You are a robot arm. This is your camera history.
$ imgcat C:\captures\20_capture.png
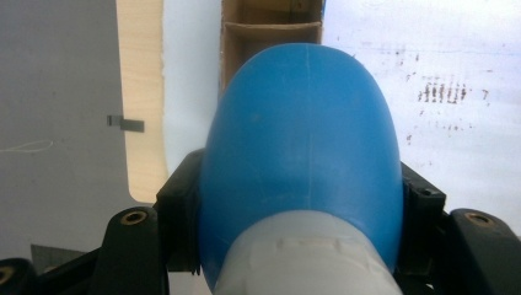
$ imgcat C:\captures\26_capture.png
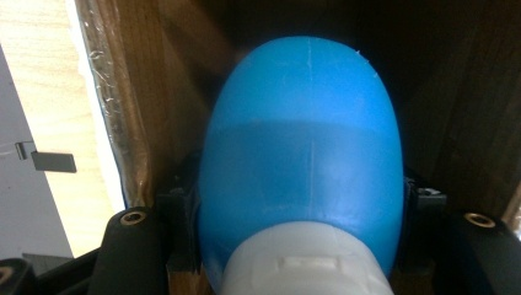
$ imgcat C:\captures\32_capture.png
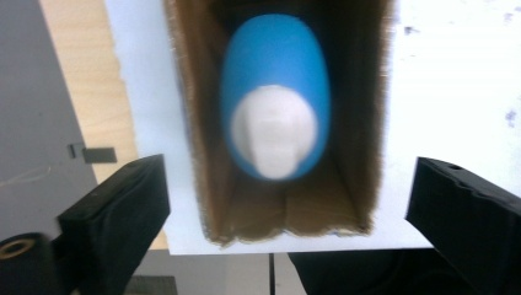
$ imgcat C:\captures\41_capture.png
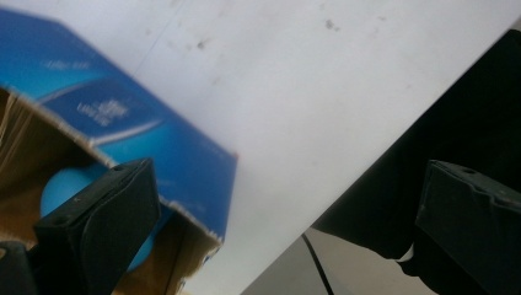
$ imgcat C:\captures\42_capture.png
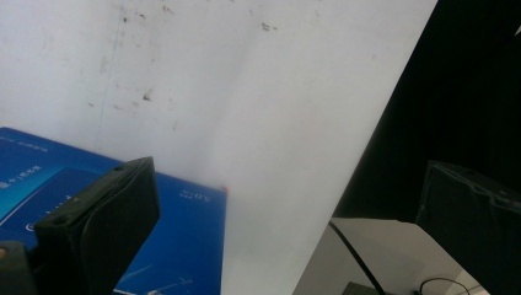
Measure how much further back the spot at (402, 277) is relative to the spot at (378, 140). 0.794 meters
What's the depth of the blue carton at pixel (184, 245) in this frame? 0.213 meters
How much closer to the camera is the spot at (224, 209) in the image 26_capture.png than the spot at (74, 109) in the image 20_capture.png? 1.057 meters
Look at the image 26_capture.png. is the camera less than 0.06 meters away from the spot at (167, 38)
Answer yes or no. No
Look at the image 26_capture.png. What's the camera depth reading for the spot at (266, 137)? 0.070 meters
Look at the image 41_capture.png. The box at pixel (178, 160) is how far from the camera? 0.225 meters
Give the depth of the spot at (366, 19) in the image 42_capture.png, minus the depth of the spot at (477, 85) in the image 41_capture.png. -0.151 meters
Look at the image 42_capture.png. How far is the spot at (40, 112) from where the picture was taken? 0.276 meters
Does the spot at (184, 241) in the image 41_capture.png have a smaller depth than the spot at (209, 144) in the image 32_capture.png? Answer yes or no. No
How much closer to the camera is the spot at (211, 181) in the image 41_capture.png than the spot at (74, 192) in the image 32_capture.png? 0.866 meters
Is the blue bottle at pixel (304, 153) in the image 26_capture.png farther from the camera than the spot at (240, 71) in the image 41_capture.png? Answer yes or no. No
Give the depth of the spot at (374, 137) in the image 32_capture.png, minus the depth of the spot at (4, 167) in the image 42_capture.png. -0.086 meters
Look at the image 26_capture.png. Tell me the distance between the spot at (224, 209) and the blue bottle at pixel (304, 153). 0.026 meters
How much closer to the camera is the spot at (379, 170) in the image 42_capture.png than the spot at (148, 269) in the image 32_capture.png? 0.728 meters
